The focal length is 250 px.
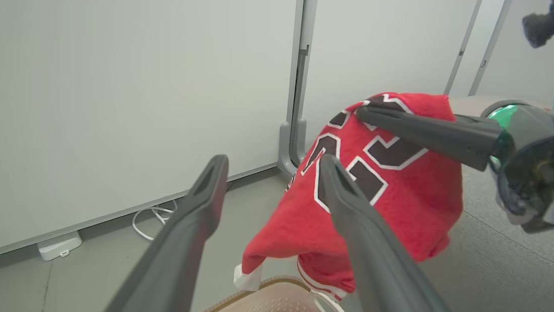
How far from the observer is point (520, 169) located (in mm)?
110

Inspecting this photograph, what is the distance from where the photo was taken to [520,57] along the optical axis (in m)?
1.05

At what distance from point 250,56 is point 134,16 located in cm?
29.3

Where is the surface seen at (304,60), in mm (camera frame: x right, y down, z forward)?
(92, -315, 791)

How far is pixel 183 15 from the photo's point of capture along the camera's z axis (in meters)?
0.55

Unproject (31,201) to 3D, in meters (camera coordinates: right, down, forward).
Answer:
(-0.571, 0.106, 0.559)

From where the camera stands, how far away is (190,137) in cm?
70.4

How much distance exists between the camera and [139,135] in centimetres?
62.5

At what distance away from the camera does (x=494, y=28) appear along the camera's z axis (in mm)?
1096

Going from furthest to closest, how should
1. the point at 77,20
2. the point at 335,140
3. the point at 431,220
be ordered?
the point at 77,20 → the point at 335,140 → the point at 431,220

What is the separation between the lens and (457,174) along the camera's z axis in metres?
0.14

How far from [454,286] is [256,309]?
1.111ft

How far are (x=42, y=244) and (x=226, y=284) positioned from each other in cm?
49.2

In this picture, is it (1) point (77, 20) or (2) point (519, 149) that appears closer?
(2) point (519, 149)

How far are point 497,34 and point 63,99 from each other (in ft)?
5.60

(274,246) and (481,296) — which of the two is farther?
(481,296)

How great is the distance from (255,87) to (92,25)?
41.3 centimetres

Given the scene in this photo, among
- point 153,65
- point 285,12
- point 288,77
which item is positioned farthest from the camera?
point 288,77

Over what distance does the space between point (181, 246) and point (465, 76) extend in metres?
1.68

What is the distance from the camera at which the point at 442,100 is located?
0.470 feet

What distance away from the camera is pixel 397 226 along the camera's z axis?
14.8 cm

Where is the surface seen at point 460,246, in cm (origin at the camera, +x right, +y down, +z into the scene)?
(28.3, 14.0, 36.8)

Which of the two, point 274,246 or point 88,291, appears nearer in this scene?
point 274,246
